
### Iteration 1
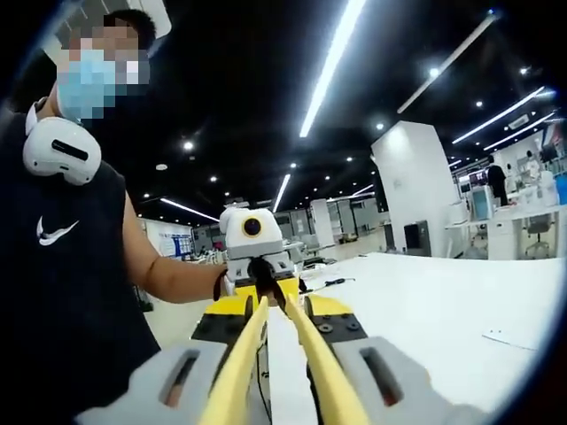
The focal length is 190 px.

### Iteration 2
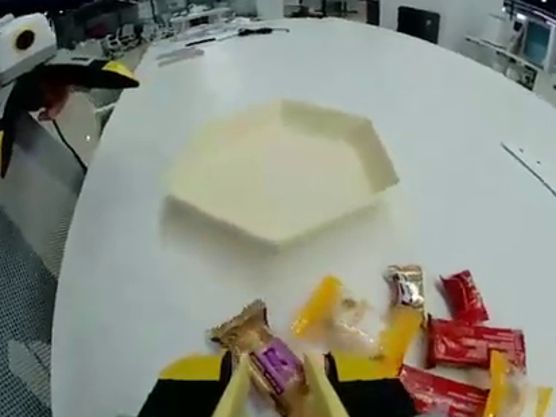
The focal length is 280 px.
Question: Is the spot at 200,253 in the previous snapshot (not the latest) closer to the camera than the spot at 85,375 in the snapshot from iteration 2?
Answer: No

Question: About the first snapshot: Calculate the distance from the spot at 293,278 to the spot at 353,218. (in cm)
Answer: 575 cm


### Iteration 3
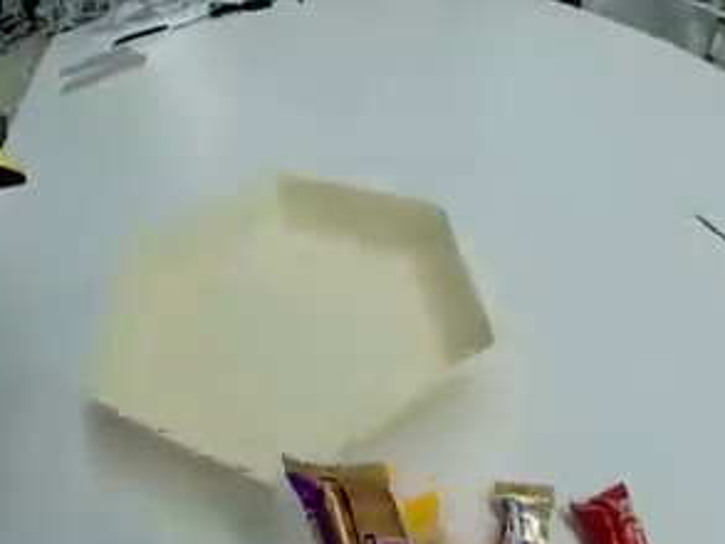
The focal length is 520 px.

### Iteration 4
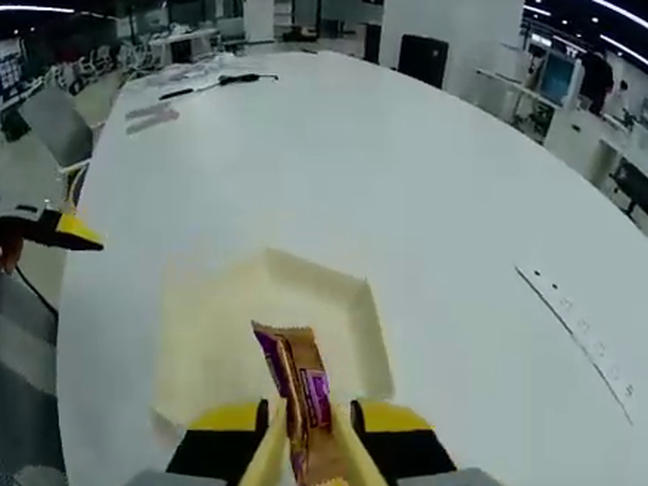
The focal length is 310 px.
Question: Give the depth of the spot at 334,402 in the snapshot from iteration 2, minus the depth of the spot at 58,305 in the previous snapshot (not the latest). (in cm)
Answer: -25 cm


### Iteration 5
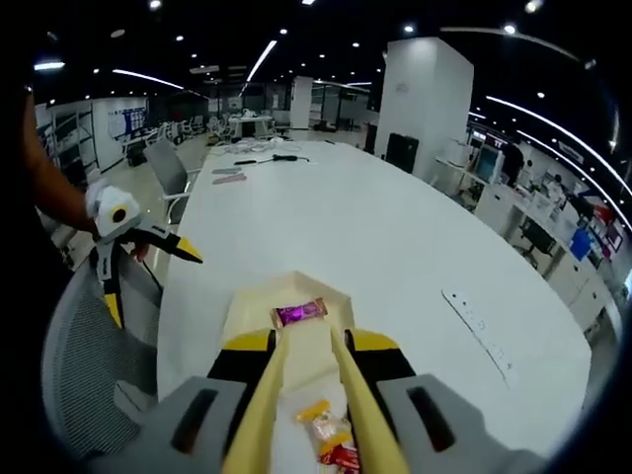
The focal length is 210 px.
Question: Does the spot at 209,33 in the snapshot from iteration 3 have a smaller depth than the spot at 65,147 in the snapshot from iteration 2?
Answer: No

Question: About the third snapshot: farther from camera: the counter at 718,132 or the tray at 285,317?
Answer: The counter

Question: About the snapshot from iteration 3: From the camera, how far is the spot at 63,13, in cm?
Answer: 504 cm

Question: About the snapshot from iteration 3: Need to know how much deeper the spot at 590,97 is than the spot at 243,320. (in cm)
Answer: 28 cm

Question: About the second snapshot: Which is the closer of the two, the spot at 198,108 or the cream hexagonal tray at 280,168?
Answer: The cream hexagonal tray at 280,168

